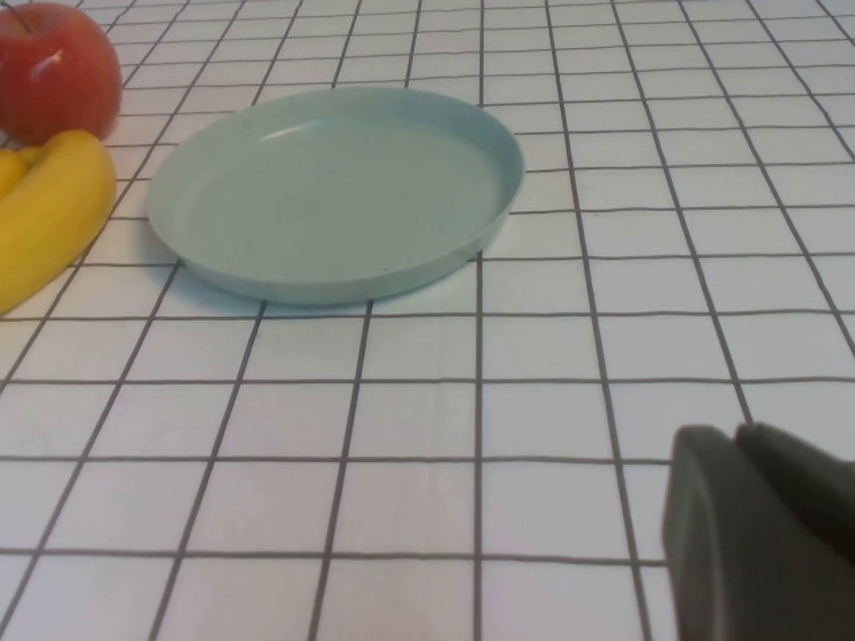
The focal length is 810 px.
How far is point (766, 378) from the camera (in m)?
0.309
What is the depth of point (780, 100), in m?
0.477
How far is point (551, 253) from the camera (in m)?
0.376
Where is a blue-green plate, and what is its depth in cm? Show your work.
Pixel: (334, 186)
Edges: (146, 210), (521, 184)
Size in the image = sqrt((521 - 146)^2 + (210 - 184)^2) = 376 px
Physical size ≈ 18.2 cm
Depth = focal length * physical size / size in the image = 810 * 18.2 / 376 = 39.2 cm
